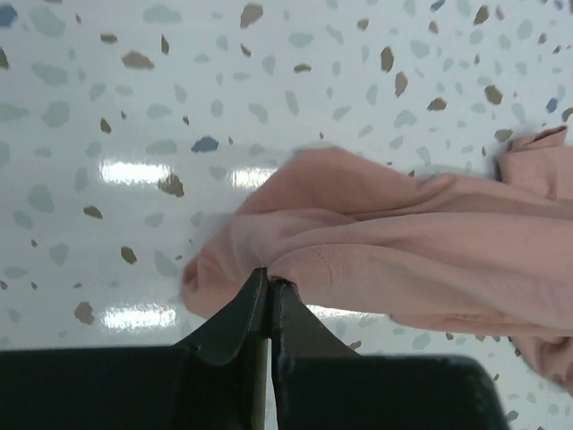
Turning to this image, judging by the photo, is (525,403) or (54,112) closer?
(54,112)

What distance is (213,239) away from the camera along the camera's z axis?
255 mm

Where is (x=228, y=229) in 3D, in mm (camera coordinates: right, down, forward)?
(-46, 9, 255)

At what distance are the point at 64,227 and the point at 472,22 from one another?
1.217 ft

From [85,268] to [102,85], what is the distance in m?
0.127

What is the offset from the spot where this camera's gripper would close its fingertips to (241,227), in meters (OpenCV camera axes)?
(-0.027, -0.017, 0.093)

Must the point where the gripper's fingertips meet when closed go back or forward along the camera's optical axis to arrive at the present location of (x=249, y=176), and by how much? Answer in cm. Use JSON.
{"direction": "forward", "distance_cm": 11.9}

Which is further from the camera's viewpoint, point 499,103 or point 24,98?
point 499,103

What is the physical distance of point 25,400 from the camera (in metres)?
0.030

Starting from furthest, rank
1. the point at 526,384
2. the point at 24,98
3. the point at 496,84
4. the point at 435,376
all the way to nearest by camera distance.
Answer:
the point at 526,384
the point at 496,84
the point at 24,98
the point at 435,376

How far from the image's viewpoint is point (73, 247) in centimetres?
23.9

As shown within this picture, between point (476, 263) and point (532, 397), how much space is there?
21.9 centimetres

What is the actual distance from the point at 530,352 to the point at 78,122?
44.4 cm

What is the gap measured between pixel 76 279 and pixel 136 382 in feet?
0.826

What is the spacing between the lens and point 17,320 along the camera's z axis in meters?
0.233

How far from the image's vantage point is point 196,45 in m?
0.250

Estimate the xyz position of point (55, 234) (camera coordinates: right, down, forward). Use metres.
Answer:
(-0.162, 0.011, 0.235)

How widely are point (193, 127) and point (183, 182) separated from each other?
0.040 metres

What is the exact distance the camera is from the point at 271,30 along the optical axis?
26.3 cm

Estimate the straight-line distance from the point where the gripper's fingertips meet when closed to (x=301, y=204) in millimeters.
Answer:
132

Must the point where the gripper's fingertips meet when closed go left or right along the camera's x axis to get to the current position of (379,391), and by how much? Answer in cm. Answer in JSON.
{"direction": "right", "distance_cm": 1.6}

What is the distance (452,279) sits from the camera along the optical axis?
0.225 m

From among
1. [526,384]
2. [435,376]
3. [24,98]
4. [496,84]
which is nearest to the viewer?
[435,376]

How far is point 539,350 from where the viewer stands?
1.131 ft

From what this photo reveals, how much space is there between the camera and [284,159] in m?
0.273

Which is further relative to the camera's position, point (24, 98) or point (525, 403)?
point (525, 403)

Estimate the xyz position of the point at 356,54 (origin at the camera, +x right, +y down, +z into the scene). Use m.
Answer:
(0.052, -0.133, 0.282)
